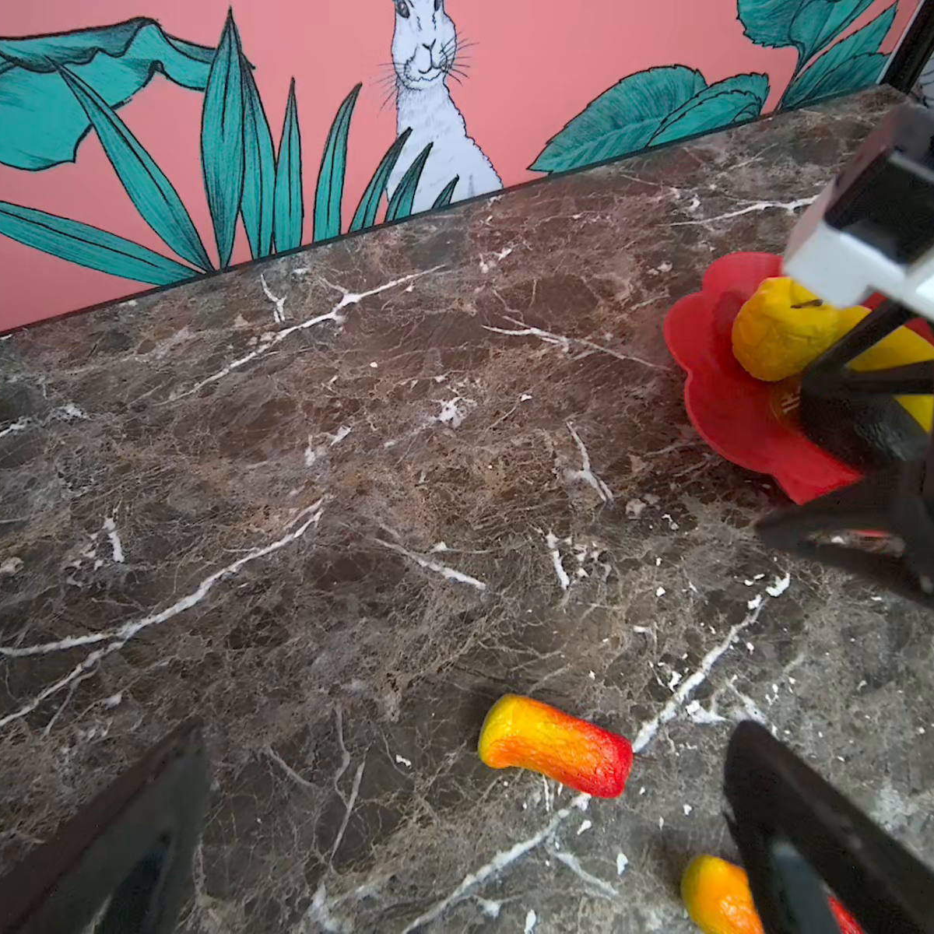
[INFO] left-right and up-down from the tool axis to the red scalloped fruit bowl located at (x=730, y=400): Right by 19.8 cm, down by 5.2 cm.
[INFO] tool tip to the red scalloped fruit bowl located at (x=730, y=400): 36.1 cm.
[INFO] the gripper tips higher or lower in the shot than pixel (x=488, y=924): Higher.
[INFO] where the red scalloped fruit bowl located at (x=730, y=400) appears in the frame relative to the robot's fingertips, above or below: Above.
